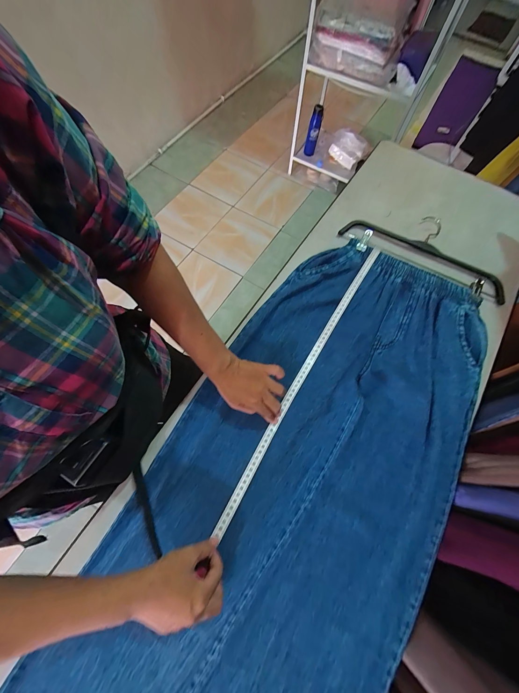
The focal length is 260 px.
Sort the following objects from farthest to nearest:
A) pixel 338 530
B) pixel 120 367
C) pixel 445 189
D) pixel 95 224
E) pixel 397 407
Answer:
pixel 445 189, pixel 397 407, pixel 338 530, pixel 120 367, pixel 95 224

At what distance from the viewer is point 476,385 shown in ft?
1.548

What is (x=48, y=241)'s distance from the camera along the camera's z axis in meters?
0.174

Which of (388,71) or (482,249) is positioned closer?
(482,249)

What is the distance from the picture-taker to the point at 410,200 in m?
0.637

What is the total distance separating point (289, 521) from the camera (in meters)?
0.397

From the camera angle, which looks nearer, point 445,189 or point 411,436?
point 411,436

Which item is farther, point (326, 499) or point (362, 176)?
point (362, 176)

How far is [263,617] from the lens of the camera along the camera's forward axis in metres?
0.358

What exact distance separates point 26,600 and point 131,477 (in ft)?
0.534

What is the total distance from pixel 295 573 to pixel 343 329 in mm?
396

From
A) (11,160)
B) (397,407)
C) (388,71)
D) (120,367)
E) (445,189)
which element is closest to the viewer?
(11,160)

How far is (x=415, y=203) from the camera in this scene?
0.635m

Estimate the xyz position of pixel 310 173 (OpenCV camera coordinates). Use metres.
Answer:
(0.306, -1.039, 1.585)

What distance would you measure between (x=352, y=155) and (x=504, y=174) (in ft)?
2.289

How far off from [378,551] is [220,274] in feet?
4.275

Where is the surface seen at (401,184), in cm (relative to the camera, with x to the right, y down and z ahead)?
(34.8, -39.5, 64.2)

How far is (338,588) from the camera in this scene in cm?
37.2

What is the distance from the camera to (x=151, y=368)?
1.385ft

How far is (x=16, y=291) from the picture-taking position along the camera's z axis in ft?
0.559

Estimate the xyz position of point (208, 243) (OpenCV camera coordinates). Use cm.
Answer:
(-28.0, -57.0, 145.4)

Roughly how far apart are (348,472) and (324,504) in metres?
0.061

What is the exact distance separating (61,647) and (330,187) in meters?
1.928
